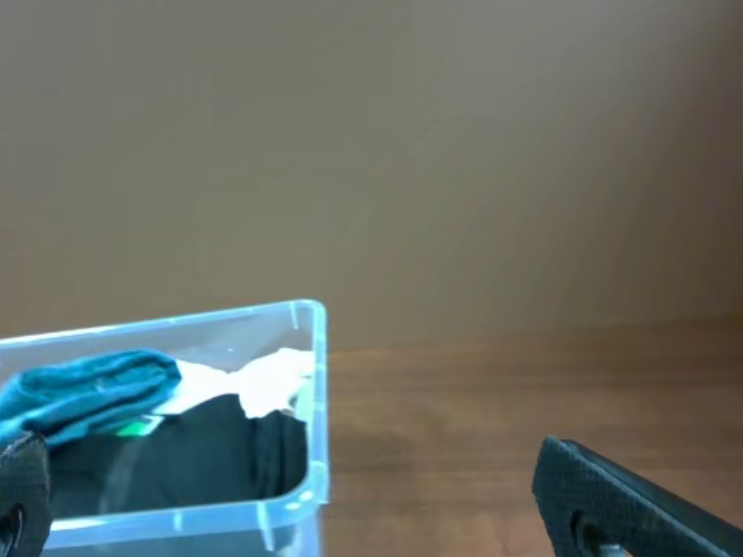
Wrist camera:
Would a 16 cm advance of the TCP along its approach vector fall short of the container at (268, 526)?
=> no
Which way should you move, and how far in each direction, so you point directly at the container at (268, 526)? (Unit: centimeters) Positive means right and up.
=> (-1.9, -14.2)
Determine how far the end effector tips are from the white garment at (271, 378). (Unit: centimeters)
=> 33.7
